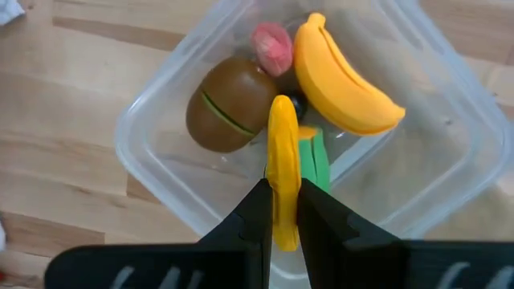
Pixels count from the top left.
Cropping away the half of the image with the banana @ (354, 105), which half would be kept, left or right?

left

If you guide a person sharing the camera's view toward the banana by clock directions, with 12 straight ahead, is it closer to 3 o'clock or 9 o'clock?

3 o'clock

